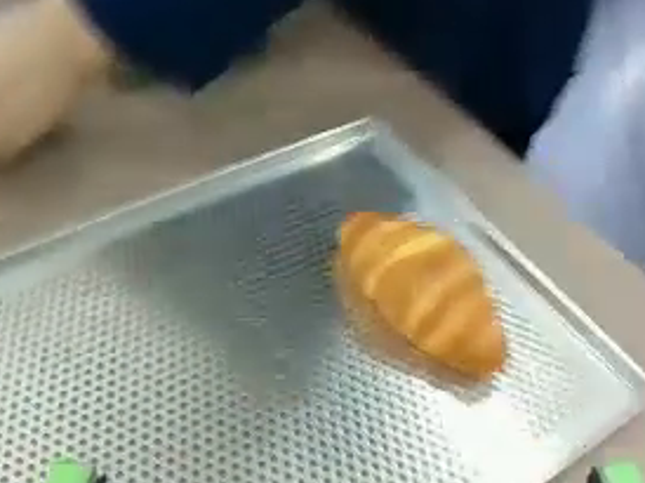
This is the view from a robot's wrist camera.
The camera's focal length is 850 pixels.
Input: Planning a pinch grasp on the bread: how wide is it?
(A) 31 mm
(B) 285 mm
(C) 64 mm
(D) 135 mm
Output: C
